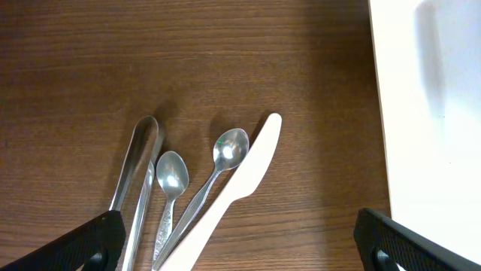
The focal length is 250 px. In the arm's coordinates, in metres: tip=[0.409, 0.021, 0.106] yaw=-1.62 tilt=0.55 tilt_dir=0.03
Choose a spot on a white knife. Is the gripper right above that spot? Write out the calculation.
White knife: at (243, 184)
Where the gripper would land: (245, 188)
Gap right in the picture ≈ -0.002 m
Gap up in the picture ≈ 0.004 m
Picture right, in the arm's axes = (cos(yaw), sin(yaw)) = (cos(-1.62), sin(-1.62)) = (-0.049, -0.999)
Picture up, in the arm's axes = (-sin(yaw), cos(yaw)) = (0.999, -0.049)
Move = gap right × picture right + gap up × picture up = -0.002 × (-0.049, -0.999) + 0.004 × (0.999, -0.049) = (0.004, 0.002) m
Target = tip + move = (0.409, 0.021) + (0.004, 0.002) = (0.413, 0.023) m
Distance to move = √(0.004² + 0.002²) = 0.004 m
Lined up (within 0.02 m)? 0.004 < 0.02, so yes
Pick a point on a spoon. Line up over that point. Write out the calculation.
Spoon: at (170, 170)
Where the gripper would land: (245, 188)
Gap right in the picture ≈ -0.059 m
Gap up in the picture ≈ 0.016 m
Picture right, in the arm's axes = (cos(yaw), sin(yaw)) = (cos(-1.62), sin(-1.62)) = (-0.049, -0.999)
Picture up, in the arm's axes = (-sin(yaw), cos(yaw)) = (0.999, -0.049)
Move = gap right × picture right + gap up × picture up = -0.059 × (-0.049, -0.999) + 0.016 × (0.999, -0.049) = (0.019, 0.058) m
Target = tip + move = (0.409, 0.021) + (0.019, 0.058) = (0.428, 0.079) m
Distance to move = √(0.019² + 0.058²) = 0.061 m
Lined up before the move (within 0.02 m)? 0.061 ≥ 0.02, so no
